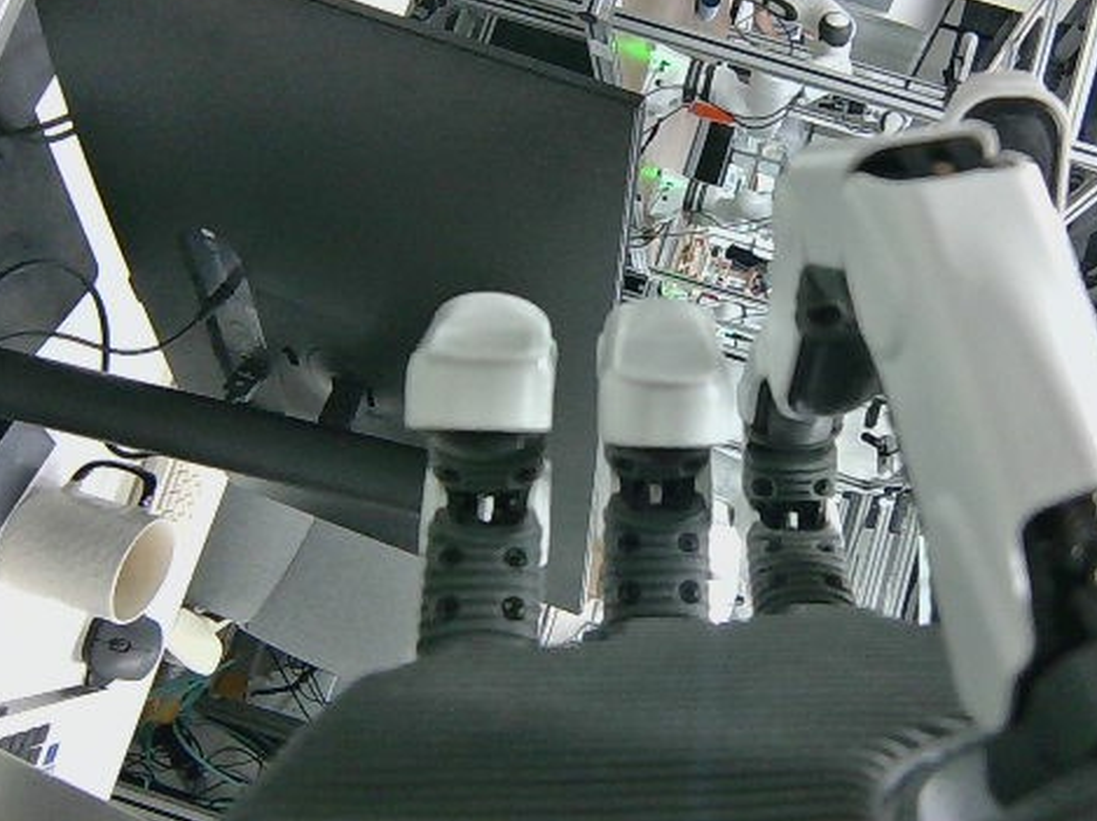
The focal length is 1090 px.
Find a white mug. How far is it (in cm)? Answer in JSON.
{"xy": [92, 553], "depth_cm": 78.9}
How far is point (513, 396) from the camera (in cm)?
18.3
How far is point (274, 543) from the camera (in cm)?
171.4
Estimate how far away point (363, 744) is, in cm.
11.0
